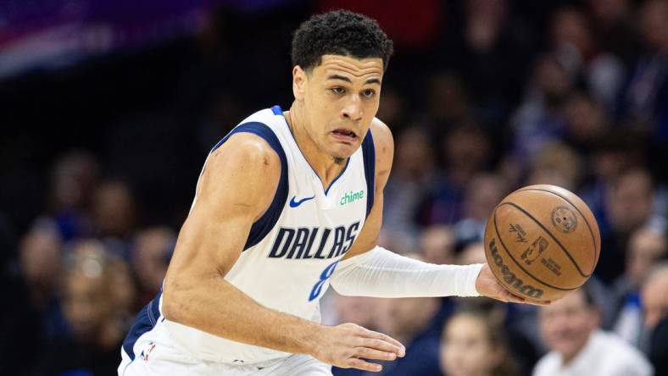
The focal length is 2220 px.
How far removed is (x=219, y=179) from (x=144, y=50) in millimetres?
16264

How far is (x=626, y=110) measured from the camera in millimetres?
19859

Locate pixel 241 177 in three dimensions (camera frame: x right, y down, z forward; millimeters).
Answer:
(-355, -40, 8469)

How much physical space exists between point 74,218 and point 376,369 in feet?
49.2

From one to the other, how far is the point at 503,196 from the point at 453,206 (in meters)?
1.26

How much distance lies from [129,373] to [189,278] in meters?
1.39

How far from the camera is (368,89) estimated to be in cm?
905

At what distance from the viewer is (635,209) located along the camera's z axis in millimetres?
16922

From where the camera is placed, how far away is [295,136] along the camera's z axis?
9.34 metres

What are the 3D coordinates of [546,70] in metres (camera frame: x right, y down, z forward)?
(1.93, -1.07, 20.16)

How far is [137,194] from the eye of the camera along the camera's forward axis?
22.6 meters

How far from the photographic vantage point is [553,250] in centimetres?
960

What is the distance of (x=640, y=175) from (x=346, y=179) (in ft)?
24.9

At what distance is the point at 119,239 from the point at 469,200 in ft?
13.8

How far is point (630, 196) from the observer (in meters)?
16.9

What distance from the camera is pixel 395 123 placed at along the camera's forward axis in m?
21.4

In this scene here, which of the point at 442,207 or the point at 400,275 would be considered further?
the point at 442,207

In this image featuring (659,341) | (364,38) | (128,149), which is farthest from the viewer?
(128,149)

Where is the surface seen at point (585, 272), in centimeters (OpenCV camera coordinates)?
(110, 37, 966)

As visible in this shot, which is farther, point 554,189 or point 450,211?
point 450,211

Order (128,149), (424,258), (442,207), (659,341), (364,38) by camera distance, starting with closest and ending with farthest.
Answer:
1. (364,38)
2. (659,341)
3. (424,258)
4. (442,207)
5. (128,149)

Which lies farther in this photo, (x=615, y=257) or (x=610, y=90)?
(x=610, y=90)

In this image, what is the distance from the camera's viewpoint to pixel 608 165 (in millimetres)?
18187
